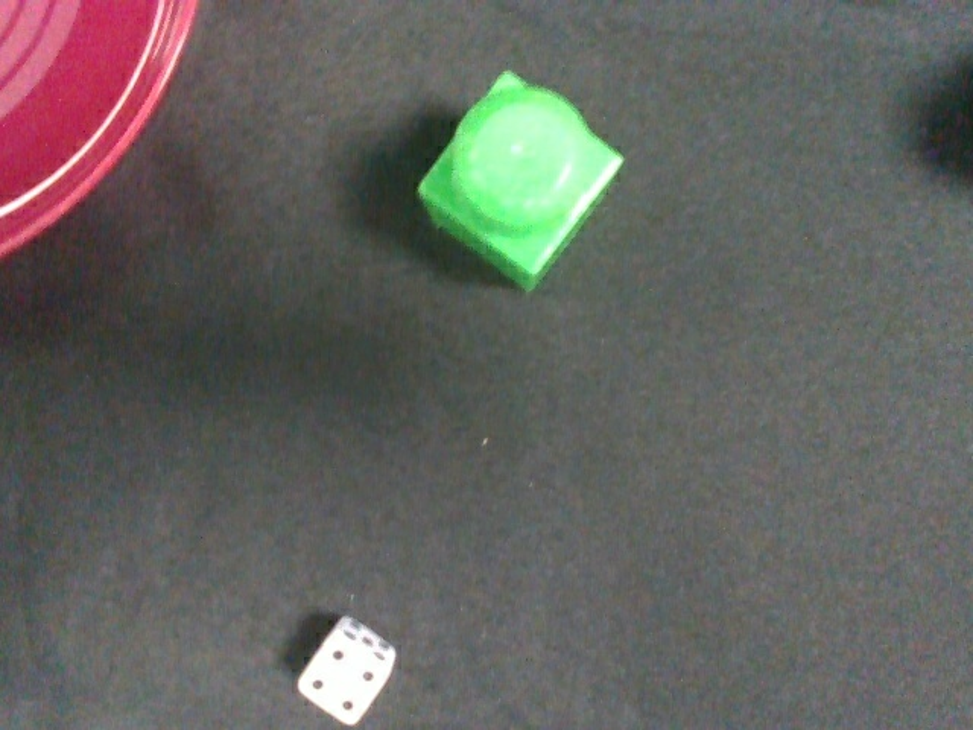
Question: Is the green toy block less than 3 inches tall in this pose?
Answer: yes

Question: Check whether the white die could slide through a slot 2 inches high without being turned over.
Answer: yes

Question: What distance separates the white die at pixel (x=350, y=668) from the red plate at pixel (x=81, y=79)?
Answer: around 6.1 inches

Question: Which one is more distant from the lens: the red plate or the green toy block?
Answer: the red plate

